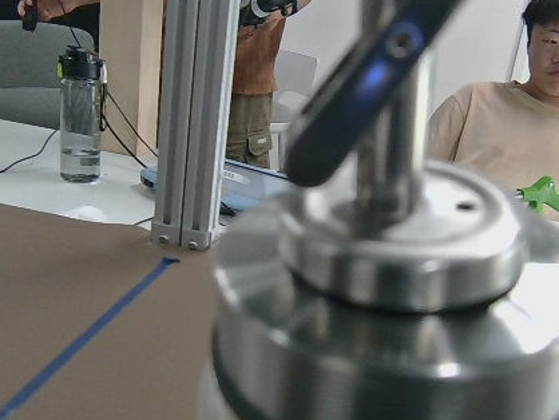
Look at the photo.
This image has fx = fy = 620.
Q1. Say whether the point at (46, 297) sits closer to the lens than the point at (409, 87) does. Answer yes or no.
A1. No

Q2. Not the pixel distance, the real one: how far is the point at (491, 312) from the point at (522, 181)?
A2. I'd say 144.1 cm.

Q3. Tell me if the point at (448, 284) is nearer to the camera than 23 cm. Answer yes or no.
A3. Yes

